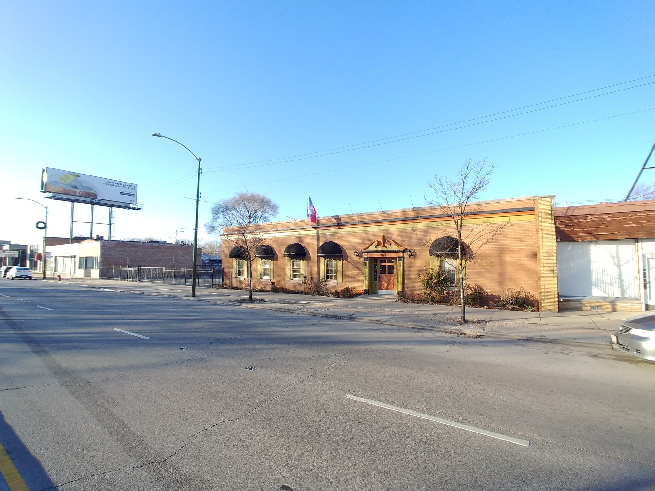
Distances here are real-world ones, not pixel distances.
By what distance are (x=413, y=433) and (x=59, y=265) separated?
72.7 m

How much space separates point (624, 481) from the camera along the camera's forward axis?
336 centimetres

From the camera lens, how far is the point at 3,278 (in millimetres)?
51719

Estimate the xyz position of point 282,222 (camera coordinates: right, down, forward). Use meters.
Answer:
(-3.19, -1.61, 25.25)

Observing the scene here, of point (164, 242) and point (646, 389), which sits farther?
point (164, 242)

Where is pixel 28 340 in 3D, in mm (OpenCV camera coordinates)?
(-7577, 2402, 9070)

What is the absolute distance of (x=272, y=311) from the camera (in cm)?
1697

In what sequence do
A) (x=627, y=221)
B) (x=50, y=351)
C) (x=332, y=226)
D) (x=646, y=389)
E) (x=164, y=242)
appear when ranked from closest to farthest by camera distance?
(x=646, y=389) < (x=50, y=351) < (x=627, y=221) < (x=332, y=226) < (x=164, y=242)

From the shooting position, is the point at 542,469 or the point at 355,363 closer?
the point at 542,469

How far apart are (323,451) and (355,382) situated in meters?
2.40

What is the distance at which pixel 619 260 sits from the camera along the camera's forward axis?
1462 cm

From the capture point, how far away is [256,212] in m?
28.5

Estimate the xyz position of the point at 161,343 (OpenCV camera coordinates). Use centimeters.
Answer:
(-412, 244, 891)

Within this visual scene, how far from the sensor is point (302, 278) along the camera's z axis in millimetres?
23859

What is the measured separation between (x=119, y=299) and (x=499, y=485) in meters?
23.1

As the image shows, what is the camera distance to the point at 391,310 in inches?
627

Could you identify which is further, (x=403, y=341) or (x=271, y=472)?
(x=403, y=341)

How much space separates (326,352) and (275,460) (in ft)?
15.7

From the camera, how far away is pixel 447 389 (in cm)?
582

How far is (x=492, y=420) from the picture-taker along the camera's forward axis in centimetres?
465

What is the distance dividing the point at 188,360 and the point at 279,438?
3.98 metres

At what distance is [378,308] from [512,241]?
688 cm

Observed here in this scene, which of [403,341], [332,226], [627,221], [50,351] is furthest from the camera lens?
[332,226]
